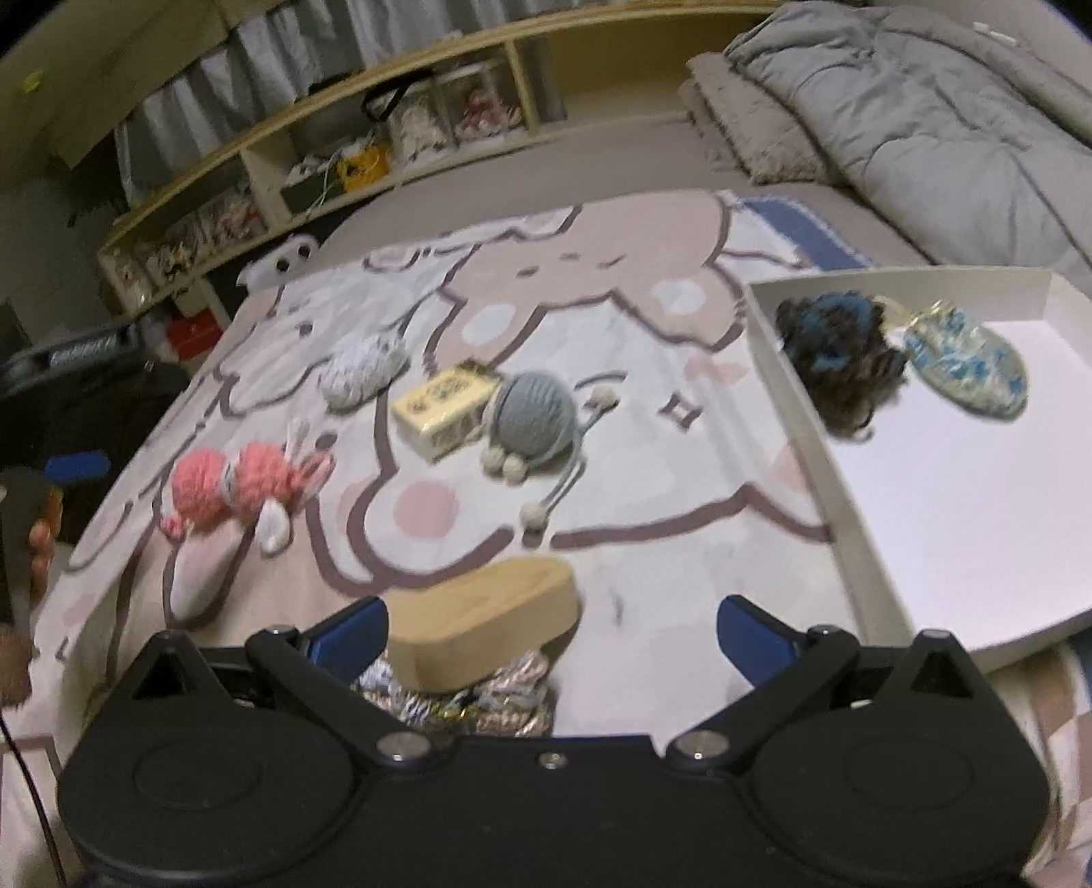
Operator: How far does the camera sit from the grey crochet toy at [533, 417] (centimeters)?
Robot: About 27.3 cm.
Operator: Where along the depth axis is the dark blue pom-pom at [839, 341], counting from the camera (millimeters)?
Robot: About 223 mm.
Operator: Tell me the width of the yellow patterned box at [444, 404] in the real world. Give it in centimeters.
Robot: About 6.9 cm.
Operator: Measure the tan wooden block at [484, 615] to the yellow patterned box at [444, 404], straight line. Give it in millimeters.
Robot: About 165 mm.
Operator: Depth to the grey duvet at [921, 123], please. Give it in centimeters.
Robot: About 38.4 cm.
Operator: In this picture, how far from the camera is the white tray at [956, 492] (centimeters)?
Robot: About 20.1 cm.
